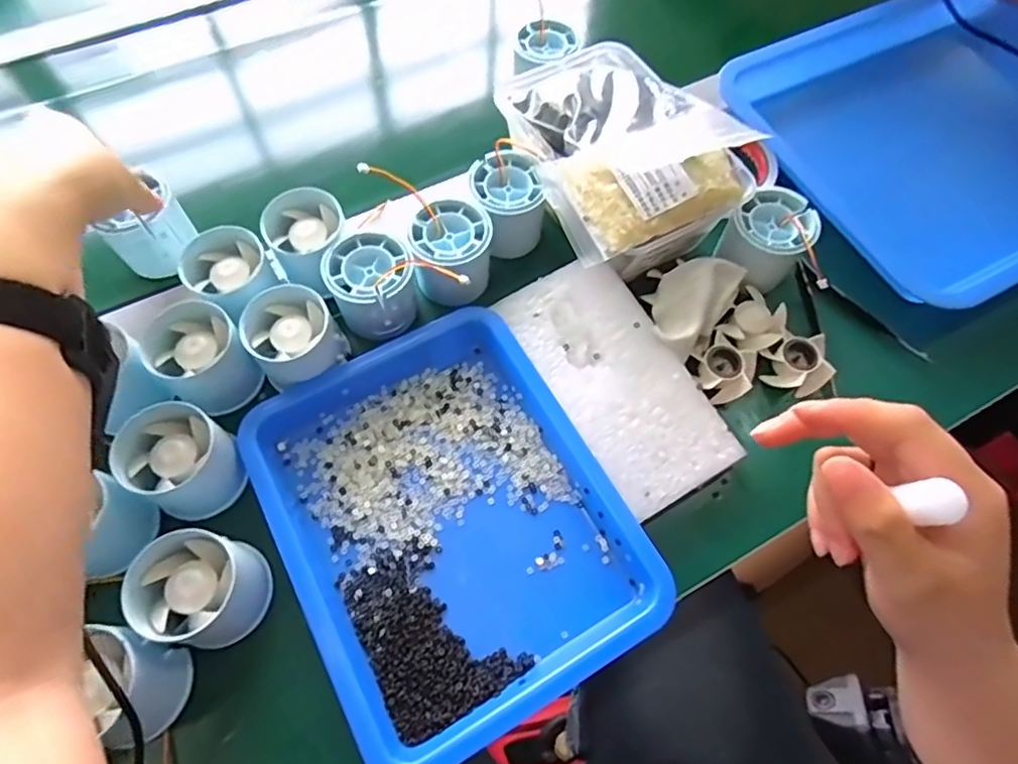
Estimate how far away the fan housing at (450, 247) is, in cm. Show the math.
Edges: (450, 199), (450, 307)
Real span ≈ 7.3 cm
Apparent span = 307 − 199 = 108 px
Focal length ≈ 580 px
Distance = focal length × real span ÷ apparent span = 580 × 7.3 ÷ 108 = 39.2 cm
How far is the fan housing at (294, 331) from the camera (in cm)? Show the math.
Edges: (264, 290), (316, 377)
Real span ≈ 6.3 cm
Apparent span = √((316 − 264)² + (377 − 290)²) = 101 px
Distance = focal length × real span ÷ apparent span = 580 × 6.3 ÷ 101 = 36.2 cm
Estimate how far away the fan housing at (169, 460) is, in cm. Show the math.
Edges: (126, 421), (234, 503)
Real span ≈ 7.6 cm
Apparent span = √((234 − 126)² + (503 − 421)²) = 136 px
Distance = focal length × real span ÷ apparent span = 580 × 7.6 ÷ 136 = 32.4 cm
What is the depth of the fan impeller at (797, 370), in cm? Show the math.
Edges: (760, 375), (835, 375)
Real span ≈ 4.9 cm
Apparent span = 835 − 760 = 75 px
Distance = focal length × real span ÷ apparent span = 580 × 4.9 ÷ 75 = 37.9 cm
